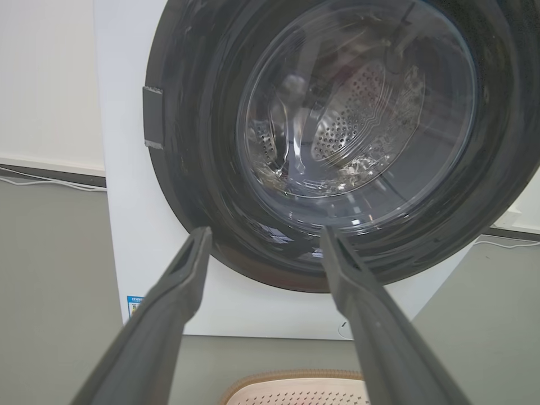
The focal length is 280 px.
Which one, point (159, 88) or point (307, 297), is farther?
point (307, 297)

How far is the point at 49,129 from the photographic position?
925 millimetres

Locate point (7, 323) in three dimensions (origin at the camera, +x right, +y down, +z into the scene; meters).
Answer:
(-0.521, 0.241, 0.526)

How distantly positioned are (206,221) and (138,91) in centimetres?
16.9

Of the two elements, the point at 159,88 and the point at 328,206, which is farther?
the point at 328,206

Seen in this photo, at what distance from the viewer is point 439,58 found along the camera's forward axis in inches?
12.37

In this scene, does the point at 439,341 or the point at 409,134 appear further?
the point at 439,341

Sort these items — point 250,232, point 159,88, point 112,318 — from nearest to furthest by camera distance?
1. point 159,88
2. point 250,232
3. point 112,318

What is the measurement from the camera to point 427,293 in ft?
1.81

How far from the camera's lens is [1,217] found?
0.78 meters

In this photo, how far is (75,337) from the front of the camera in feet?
1.73

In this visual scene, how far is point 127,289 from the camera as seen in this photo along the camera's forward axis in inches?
17.71

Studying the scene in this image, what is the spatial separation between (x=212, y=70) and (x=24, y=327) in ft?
2.06

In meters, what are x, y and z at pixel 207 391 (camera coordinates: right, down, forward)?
(-0.109, 0.331, 0.483)

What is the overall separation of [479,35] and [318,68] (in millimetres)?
175

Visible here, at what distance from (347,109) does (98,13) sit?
293 mm

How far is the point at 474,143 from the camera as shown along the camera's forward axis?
0.35 meters

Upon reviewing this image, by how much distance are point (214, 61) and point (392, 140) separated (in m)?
0.27

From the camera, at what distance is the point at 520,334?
2.384 ft

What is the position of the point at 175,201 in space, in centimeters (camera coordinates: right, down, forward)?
(-11.6, -0.1, 33.3)

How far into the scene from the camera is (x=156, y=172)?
30.9 cm

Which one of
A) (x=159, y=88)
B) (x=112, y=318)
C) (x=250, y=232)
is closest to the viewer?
(x=159, y=88)

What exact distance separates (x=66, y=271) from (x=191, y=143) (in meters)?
0.59
